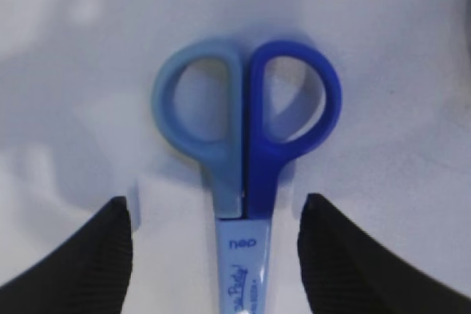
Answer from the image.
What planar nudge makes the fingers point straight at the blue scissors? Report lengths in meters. 0.009 meters to the right, 0.013 meters up
